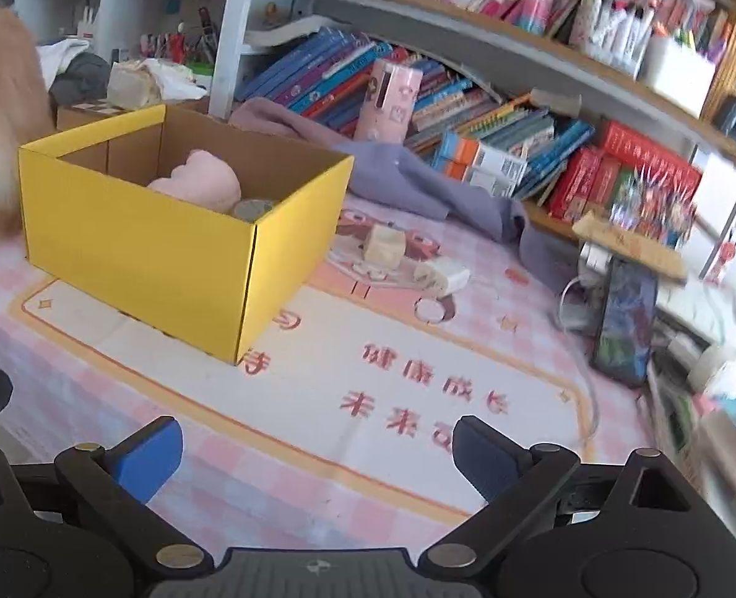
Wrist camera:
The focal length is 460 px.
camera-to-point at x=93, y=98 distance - 0.67 m
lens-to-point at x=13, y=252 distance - 0.35 m
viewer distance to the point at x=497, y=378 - 0.41 m
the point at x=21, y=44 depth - 0.34 m
